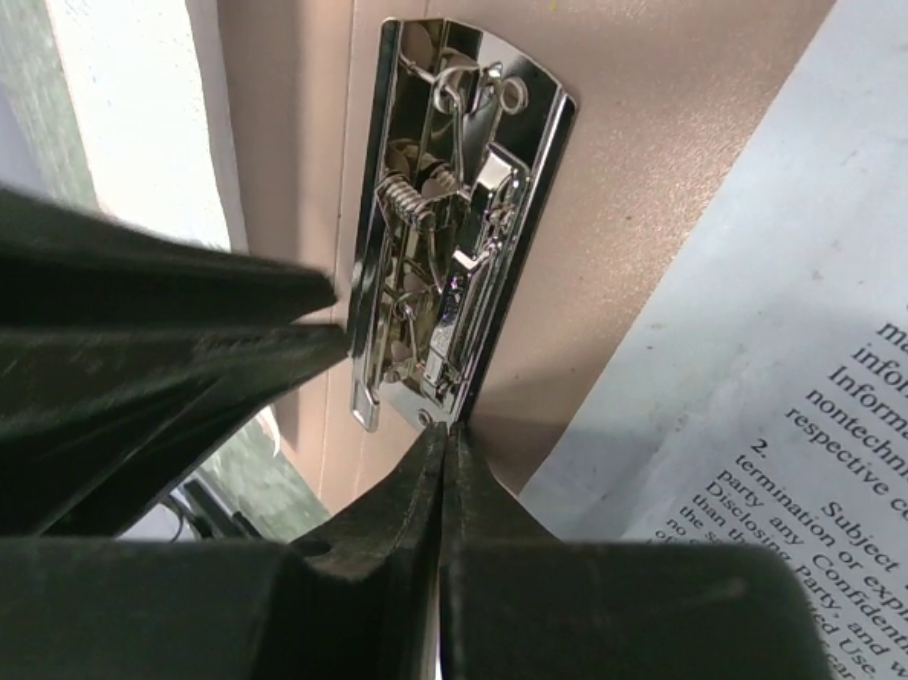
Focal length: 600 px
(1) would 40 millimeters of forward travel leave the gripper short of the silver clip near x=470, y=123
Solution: no
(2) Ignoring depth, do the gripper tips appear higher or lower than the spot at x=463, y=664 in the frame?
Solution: higher
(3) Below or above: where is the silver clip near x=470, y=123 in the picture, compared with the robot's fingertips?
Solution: above
